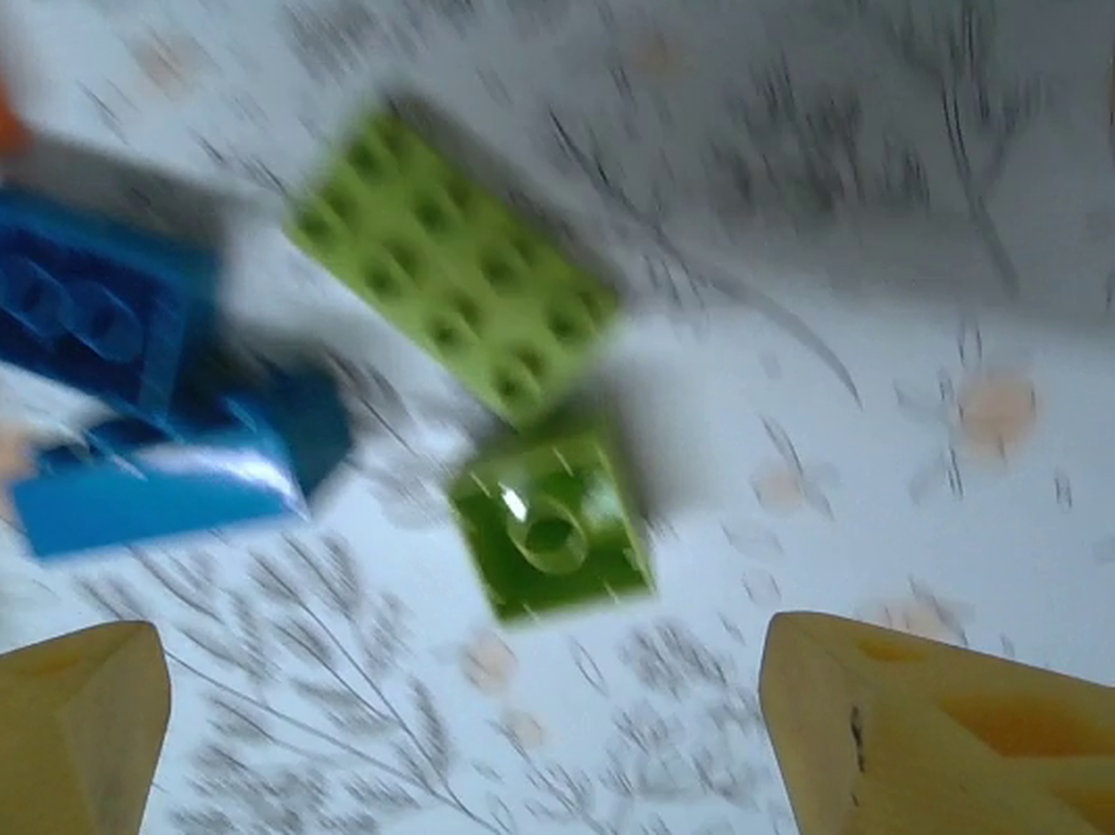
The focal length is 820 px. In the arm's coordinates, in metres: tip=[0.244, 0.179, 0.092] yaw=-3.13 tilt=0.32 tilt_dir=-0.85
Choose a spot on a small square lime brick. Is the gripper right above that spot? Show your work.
Small square lime brick: at (551, 523)
Going straight down, the gripper lands at: (527, 475)
Error right in the image ≈ 0.004 m
Error up in the image ≈ -0.010 m
Image right, in the arm's axes = (cos(yaw), sin(yaw)) = (cos(-3.13), sin(-3.13)) = (-1.000, -0.012)
Image up, in the arm's axes = (-sin(yaw), cos(yaw)) = (0.012, -1.000)
Move = error right × image right + error up × image up = 0.004 × (-1.000, -0.012) + (-0.010) × (0.012, -1.000) = (-0.004, 0.010) m
Goal = tip + move = (0.244, 0.179) + (-0.004, 0.010) = (0.240, 0.189) m
Length of the move = √((-0.004)² + 0.010²) = 0.011 m
Lined up (within 0.02 m)? 0.011 < 0.02, so yes
